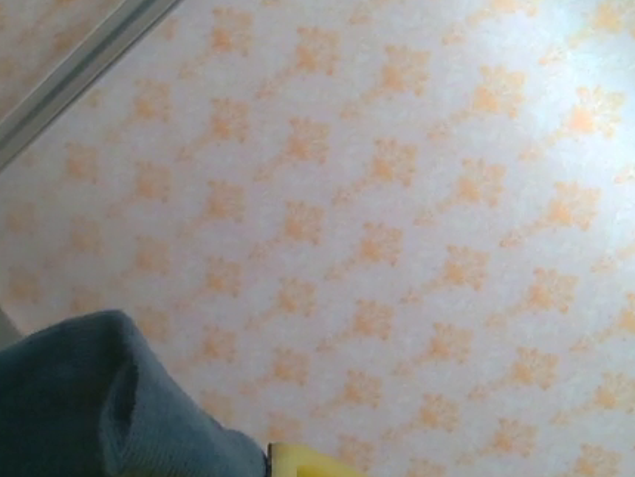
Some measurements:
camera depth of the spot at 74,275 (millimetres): 731
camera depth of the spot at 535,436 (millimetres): 703
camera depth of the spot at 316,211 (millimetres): 665
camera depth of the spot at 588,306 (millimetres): 653
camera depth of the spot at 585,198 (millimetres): 623
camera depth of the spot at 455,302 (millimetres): 672
